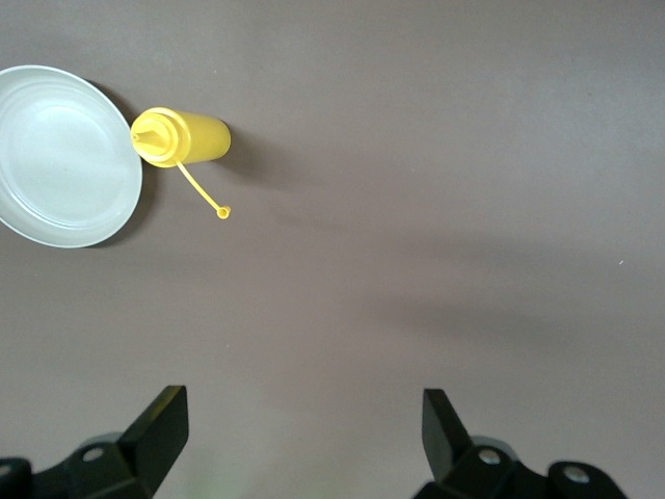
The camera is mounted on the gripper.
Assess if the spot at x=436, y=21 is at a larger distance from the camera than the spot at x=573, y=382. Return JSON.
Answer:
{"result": false}
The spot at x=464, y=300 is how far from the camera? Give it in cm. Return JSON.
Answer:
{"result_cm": 50.6}
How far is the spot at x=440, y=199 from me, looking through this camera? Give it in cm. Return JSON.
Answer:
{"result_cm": 46.9}
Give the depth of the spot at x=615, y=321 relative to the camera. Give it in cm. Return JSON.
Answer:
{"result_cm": 51.0}
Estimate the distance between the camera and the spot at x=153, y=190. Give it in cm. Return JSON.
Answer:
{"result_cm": 47.6}
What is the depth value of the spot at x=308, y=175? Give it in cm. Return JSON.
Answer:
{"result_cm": 46.5}
